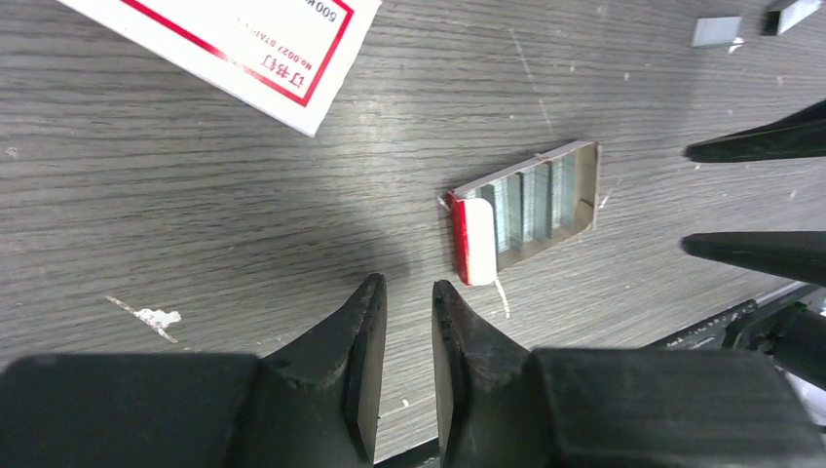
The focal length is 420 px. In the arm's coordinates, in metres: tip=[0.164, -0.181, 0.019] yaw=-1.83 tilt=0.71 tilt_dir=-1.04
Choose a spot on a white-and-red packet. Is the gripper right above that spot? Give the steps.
White-and-red packet: at (271, 49)
Spot straight below the gripper: (393, 276)
Offset right in the image ≈ -0.039 m
Offset up in the image ≈ 0.077 m
Image right, in the arm's axes = (cos(yaw), sin(yaw)) = (cos(-1.83), sin(-1.83)) = (-0.256, -0.967)
Image up, in the arm's axes = (-sin(yaw), cos(yaw)) = (0.967, -0.256)
Move = offset right × image right + offset up × image up = -0.039 × (-0.256, -0.967) + 0.077 × (0.967, -0.256) = (0.084, 0.018) m
New position = tip + move = (0.164, -0.181) + (0.084, 0.018) = (0.248, -0.163) m
Distance to move = √(0.084² + 0.018²) = 0.086 m
Lined up (within 0.02 m)? 0.086 ≥ 0.02, so no
